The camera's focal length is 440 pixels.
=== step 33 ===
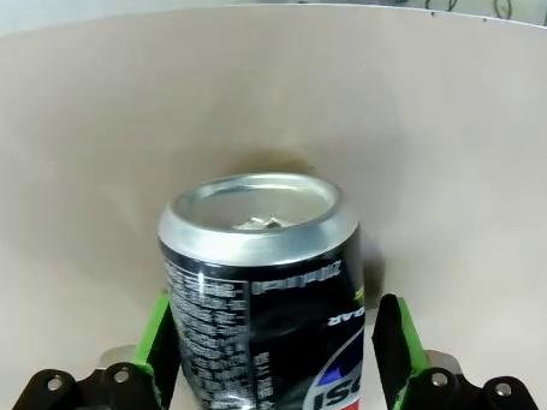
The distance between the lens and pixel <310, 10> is 4.5 inches.
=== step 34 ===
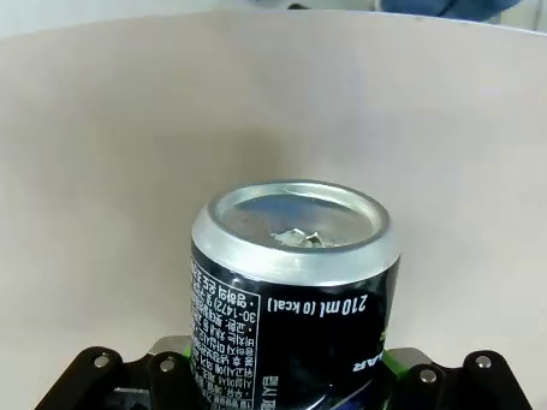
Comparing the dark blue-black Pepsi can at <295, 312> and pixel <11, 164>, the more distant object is pixel <11, 164>.
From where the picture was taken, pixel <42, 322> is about 6.8 inches away.
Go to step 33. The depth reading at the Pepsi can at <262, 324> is 3.8 inches.
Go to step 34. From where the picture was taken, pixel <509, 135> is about 6.4 inches away.
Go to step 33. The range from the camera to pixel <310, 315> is 3.9 inches.
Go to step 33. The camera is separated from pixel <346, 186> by 5.4 inches.
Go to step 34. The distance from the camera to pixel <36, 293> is 6.5 inches.
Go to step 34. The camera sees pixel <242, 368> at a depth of 3.7 inches.
